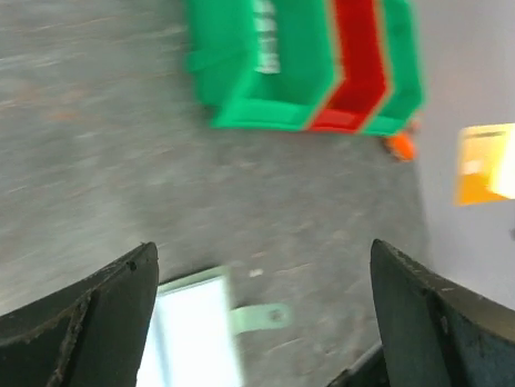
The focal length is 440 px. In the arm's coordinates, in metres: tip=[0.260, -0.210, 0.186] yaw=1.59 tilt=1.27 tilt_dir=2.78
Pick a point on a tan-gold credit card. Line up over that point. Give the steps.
Tan-gold credit card: pixel (490, 174)
Spot straight below the gripper: (40, 271)
Offset right in the picture ≈ 0.199 m
Offset up in the picture ≈ 0.065 m
Picture right, in the arm's axes = (cos(yaw), sin(yaw)) = (cos(1.59), sin(1.59)) = (-0.019, 1.000)
Picture up, in the arm's axes = (-sin(yaw), cos(yaw)) = (-1.000, -0.019)
Move = offset right × picture right + offset up × picture up = 0.199 × (-0.019, 1.000) + 0.065 × (-1.000, -0.019) = (-0.069, 0.198) m
Goal = tip + move = (0.260, -0.210) + (-0.069, 0.198) = (0.191, -0.012) m
Length of the move = √((-0.069)² + 0.198²) = 0.210 m
Lined up before moving (within 0.02 m)? 0.210 ≥ 0.02, so no
